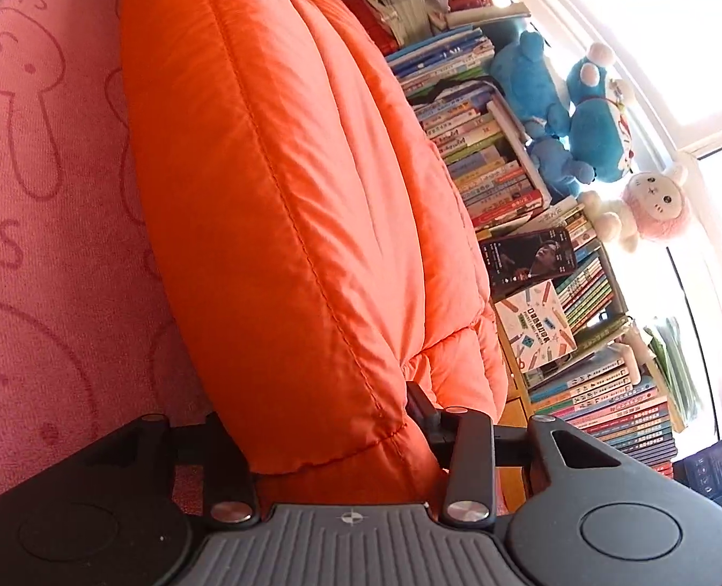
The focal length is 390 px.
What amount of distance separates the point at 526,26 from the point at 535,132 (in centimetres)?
22.2

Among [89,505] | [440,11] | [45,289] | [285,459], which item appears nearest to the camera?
[89,505]

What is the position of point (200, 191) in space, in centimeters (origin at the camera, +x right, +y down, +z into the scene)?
(-3.1, -2.0, 7.4)

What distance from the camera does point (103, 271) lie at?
11.7cm

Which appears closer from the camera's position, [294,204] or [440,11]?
[294,204]

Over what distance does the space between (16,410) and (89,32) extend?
17.8cm

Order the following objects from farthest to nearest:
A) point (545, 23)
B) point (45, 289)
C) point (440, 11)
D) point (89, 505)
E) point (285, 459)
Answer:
point (545, 23) > point (440, 11) > point (45, 289) > point (285, 459) > point (89, 505)

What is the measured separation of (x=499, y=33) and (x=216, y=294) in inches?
30.43

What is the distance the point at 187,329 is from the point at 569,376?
62.9 centimetres

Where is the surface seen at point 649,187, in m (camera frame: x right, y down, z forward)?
(0.528, -0.195, 0.582)

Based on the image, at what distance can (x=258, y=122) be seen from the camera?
74 millimetres

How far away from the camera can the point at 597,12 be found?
660 mm

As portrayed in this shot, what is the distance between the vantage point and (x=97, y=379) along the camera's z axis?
0.330 ft

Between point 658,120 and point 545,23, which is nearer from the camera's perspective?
point 658,120

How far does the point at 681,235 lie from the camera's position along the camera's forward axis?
1.822ft

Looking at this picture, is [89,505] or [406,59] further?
[406,59]

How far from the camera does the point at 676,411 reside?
0.516 m

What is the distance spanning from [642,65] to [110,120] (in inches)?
38.83

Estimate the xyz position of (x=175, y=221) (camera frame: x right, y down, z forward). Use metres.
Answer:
(-0.038, -0.015, 0.075)

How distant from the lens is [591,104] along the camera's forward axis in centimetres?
55.7

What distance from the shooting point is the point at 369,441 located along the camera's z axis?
7.0cm

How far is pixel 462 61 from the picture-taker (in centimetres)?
61.0

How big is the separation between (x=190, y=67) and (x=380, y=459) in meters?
0.091
